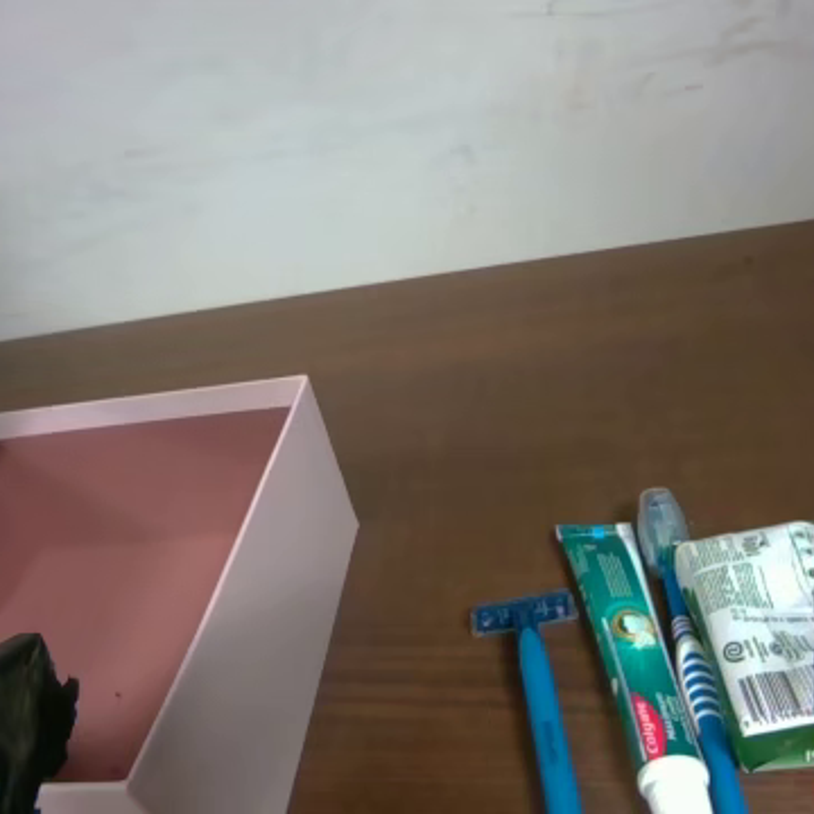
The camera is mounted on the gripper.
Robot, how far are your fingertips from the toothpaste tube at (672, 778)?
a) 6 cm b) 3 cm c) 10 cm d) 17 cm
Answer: d)
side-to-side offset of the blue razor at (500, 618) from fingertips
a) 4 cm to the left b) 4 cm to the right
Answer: b)
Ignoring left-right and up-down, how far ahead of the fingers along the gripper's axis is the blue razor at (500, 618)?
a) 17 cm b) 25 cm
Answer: a)
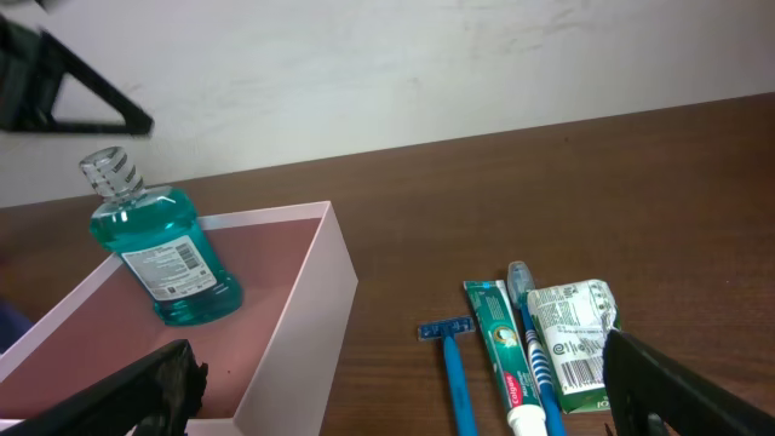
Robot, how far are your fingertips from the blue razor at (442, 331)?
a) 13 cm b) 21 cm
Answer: b)
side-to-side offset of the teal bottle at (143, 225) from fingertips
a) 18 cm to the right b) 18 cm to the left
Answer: b)
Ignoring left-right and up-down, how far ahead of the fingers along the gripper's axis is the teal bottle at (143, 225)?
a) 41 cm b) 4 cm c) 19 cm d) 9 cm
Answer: c)
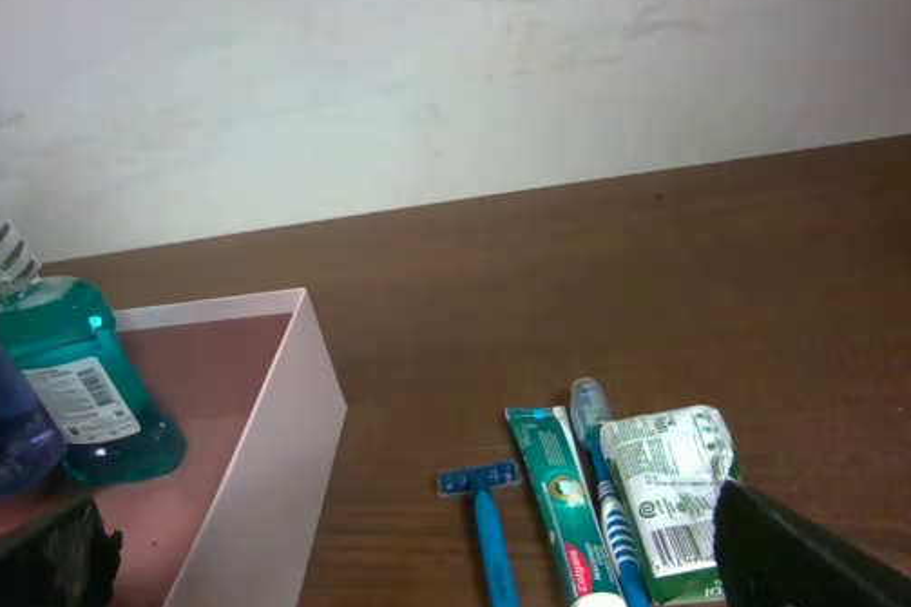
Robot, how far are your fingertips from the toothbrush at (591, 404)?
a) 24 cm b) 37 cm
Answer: a)
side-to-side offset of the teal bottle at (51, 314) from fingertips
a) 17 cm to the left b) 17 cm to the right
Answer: a)
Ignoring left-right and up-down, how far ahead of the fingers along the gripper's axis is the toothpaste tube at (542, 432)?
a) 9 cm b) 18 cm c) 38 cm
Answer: b)
